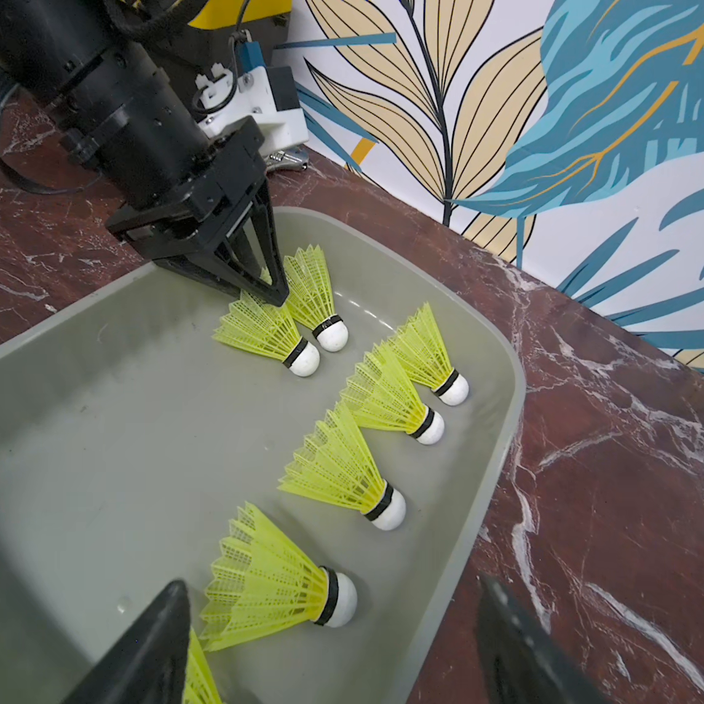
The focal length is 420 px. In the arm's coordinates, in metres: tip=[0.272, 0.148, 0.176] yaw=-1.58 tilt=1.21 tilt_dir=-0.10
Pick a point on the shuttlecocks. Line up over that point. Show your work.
Shuttlecocks: pixel (337, 471)
Going straight down, the gripper lands at: (253, 691)
Offset right in the image ≈ 0.033 m
Offset up in the image ≈ 0.098 m
Image right, in the arm's axes = (cos(yaw), sin(yaw)) = (cos(-1.58), sin(-1.58)) = (-0.009, -1.000)
Image up, in the arm's axes = (-sin(yaw), cos(yaw)) = (1.000, -0.009)
Move = offset right * image right + offset up * image up = 0.033 * (-0.009, -1.000) + 0.098 * (1.000, -0.009) = (0.098, -0.034) m
New position = tip + move = (0.272, 0.148) + (0.098, -0.034) = (0.370, 0.114) m
Length of the move = sqrt(0.098^2 + (-0.034)^2) = 0.104 m
Lined up before moving (within 0.02 m)? 0.104 >= 0.02, so no
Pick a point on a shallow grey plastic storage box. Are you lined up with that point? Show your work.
Shallow grey plastic storage box: pixel (72, 478)
Going straight down, the gripper lands at: (253, 691)
Offset right in the image ≈ -0.121 m
Offset up in the image ≈ 0.092 m
Image right, in the arm's axes = (cos(yaw), sin(yaw)) = (cos(-1.58), sin(-1.58)) = (-0.009, -1.000)
Image up, in the arm's axes = (-sin(yaw), cos(yaw)) = (1.000, -0.009)
Move = offset right * image right + offset up * image up = -0.121 * (-0.009, -1.000) + 0.092 * (1.000, -0.009) = (0.093, 0.120) m
New position = tip + move = (0.272, 0.148) + (0.093, 0.120) = (0.365, 0.268) m
Length of the move = sqrt(0.093^2 + 0.120^2) = 0.152 m
Lined up (within 0.02 m)? 0.152 >= 0.02, so no
